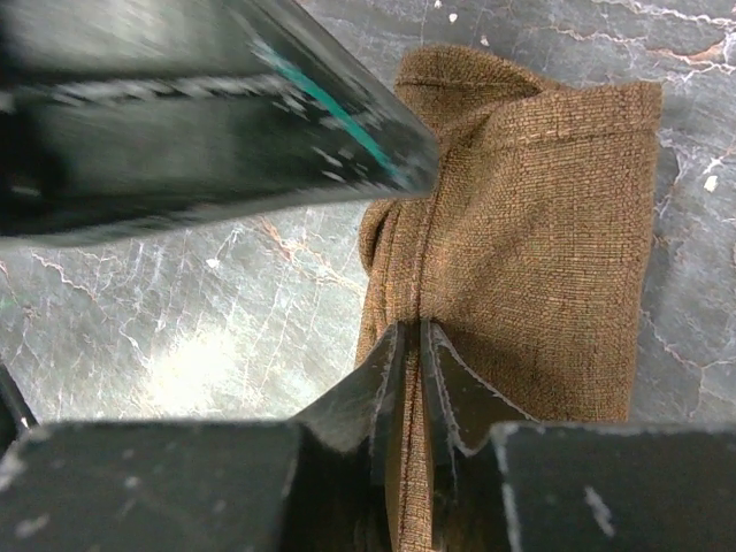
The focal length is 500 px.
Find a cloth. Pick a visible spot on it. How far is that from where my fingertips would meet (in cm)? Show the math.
Where the fingertips would meet: at (413, 334), depth ~ 15.0 cm
Cloth: at (507, 258), depth ~ 13.5 cm
Ahead = object depth - fingertip depth = 13.5 - 15.0 = -1.5 cm
Right of the fingertips ~ 2.6 cm
Down from the fingertips ~ -2.2 cm
Straight-line distance = sqrt(ahead**2 + right**2 + down**2) = sqrt((-1.5)**2 + 2.6**2 + (-2.2)**2) = 3.7 cm
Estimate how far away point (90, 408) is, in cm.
25.0
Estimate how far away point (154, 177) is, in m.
0.084
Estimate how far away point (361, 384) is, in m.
0.096
